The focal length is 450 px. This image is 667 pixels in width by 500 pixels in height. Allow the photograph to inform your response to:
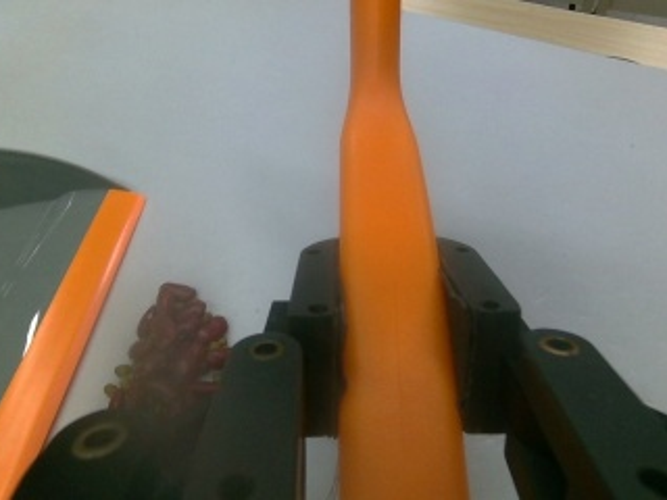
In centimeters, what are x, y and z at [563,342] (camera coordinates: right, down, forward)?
(3.7, 1.5, 7.1)

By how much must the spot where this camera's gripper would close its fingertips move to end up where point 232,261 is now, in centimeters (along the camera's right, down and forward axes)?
(-5.4, -0.4, 8.2)

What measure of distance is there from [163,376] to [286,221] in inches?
3.25

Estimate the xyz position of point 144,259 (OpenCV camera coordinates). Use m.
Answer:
(-0.082, 0.004, 0.197)

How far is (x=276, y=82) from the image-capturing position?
27.8cm

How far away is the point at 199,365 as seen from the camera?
6.48 inches

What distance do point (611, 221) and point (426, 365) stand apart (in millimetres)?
159

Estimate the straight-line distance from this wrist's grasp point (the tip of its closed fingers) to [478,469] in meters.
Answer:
0.063

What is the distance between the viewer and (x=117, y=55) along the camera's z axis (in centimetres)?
31.0

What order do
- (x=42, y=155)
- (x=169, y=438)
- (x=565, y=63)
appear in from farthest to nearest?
(x=565, y=63) → (x=42, y=155) → (x=169, y=438)

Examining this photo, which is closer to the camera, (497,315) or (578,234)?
(497,315)

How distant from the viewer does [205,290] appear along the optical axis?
0.607 feet

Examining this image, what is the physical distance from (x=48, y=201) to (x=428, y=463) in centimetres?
22.5

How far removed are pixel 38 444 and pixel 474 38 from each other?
1.045 ft

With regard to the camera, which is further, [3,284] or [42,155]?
[42,155]

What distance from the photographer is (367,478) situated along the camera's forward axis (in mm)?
70

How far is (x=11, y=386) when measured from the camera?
162 mm

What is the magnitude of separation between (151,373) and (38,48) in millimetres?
286

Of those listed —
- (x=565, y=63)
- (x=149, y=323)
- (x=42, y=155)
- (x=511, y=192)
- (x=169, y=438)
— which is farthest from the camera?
(x=565, y=63)

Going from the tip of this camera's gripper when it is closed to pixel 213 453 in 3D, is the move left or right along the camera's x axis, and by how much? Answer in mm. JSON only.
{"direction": "left", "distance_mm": 25}

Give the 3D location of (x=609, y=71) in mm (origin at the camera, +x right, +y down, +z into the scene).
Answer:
(166, -107, 267)

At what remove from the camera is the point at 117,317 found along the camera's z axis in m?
0.180

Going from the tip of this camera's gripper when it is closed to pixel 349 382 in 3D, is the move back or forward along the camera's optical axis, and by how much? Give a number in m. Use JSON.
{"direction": "back", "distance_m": 0.031}

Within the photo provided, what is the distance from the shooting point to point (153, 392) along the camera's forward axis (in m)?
0.159

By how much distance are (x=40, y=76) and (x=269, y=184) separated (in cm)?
19.7

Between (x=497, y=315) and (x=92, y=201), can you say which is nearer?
(x=497, y=315)

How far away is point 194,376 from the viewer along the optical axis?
0.162 m
